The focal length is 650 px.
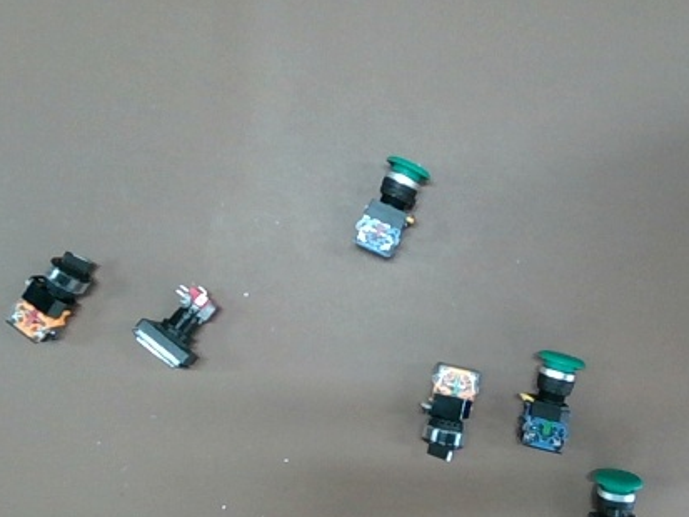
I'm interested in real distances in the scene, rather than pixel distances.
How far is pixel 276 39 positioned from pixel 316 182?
0.126 m

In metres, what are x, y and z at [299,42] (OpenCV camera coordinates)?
(-0.037, -0.181, 0.562)

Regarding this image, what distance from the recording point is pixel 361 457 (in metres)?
0.535

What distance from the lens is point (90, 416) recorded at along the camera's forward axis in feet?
1.823

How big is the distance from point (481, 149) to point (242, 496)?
35.7 cm

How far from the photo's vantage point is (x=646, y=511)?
20.23 inches

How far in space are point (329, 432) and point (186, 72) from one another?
1.080ft

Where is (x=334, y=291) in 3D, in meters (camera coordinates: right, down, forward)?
(-0.008, 0.028, 0.546)

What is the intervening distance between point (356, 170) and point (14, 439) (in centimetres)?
37.6

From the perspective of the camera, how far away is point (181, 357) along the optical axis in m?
0.523

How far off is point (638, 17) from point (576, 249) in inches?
7.85

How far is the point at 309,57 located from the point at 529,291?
0.885ft

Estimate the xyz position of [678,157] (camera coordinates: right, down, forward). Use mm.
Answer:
(278, -84, 531)

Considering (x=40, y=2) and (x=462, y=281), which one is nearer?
(x=462, y=281)

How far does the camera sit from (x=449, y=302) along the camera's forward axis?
0.538 m

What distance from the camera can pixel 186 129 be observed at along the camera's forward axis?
1.853 ft

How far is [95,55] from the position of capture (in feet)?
1.887

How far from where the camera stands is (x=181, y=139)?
56.5 cm

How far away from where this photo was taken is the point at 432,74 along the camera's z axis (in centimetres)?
55.1

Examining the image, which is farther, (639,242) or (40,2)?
(40,2)
